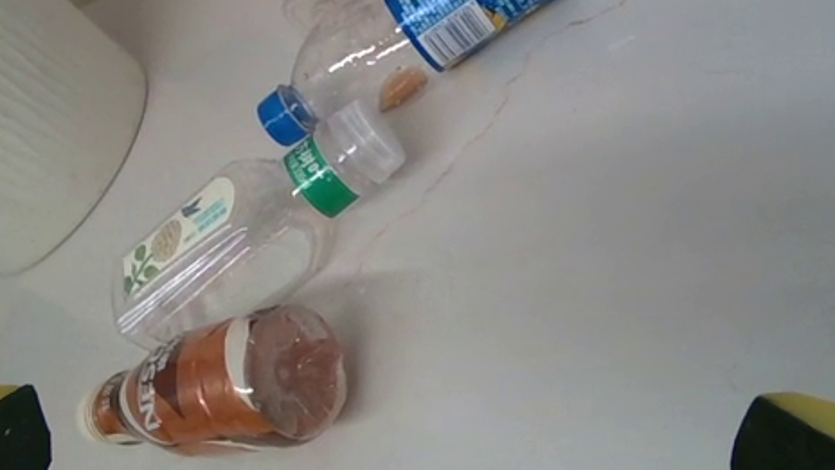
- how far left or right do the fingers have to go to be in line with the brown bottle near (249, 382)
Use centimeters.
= left: 5.2
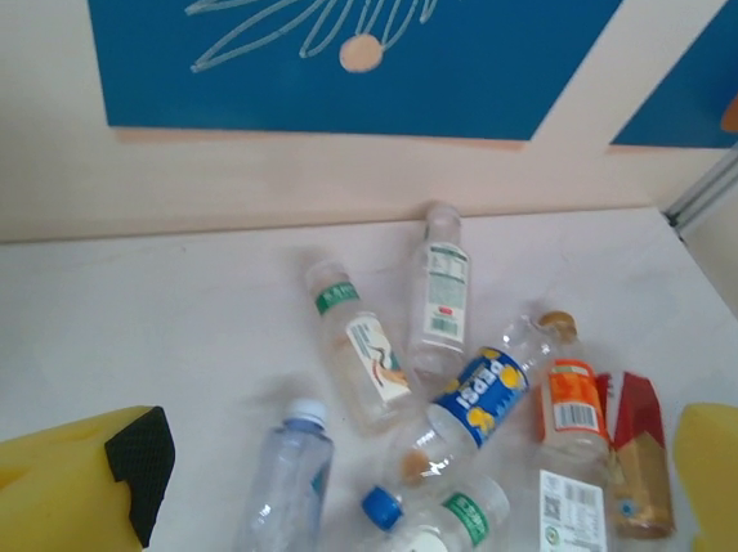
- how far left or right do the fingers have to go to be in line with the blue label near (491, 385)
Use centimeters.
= right: 6.3
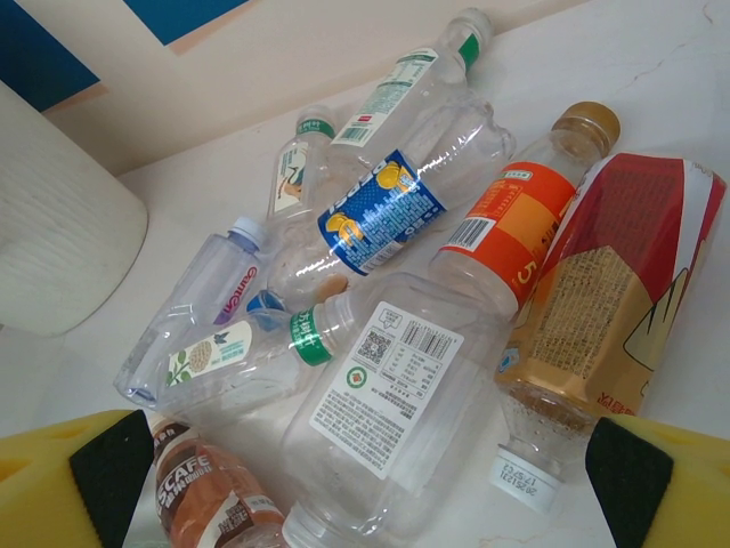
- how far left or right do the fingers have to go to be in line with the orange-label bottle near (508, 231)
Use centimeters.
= right: 7.8
